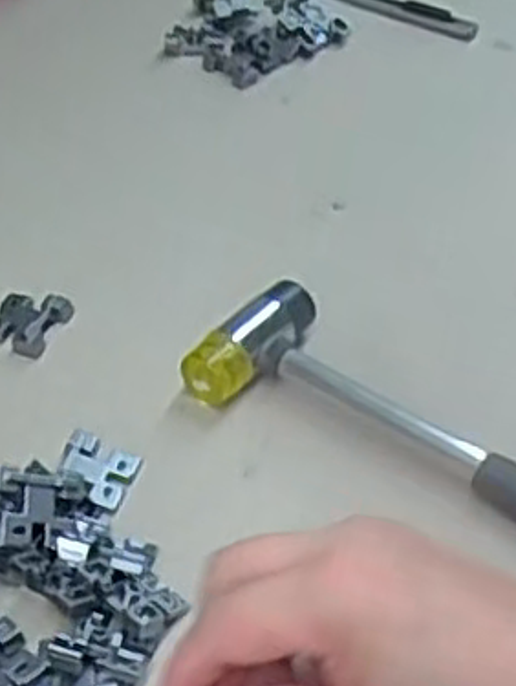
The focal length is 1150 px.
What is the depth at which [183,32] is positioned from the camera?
68.4cm

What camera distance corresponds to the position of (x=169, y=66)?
2.194 feet

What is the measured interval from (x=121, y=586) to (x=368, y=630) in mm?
120

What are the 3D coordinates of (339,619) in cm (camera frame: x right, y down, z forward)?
(2.0, 6.9, 28.2)

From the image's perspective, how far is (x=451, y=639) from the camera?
11.10 inches

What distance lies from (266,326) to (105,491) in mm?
94

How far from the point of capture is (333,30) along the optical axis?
679 mm

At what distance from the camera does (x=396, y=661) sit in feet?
0.916

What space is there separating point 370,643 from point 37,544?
15.2 centimetres

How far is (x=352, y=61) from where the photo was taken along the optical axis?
0.667 m

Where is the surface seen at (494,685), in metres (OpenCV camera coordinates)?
(0.059, 0.084, 0.279)

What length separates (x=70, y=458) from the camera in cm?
43.0

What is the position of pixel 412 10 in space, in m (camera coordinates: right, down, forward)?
(0.087, -0.186, 0.696)

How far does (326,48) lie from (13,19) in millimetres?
190

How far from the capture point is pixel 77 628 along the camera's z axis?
0.369 meters

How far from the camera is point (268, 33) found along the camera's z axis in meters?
0.664
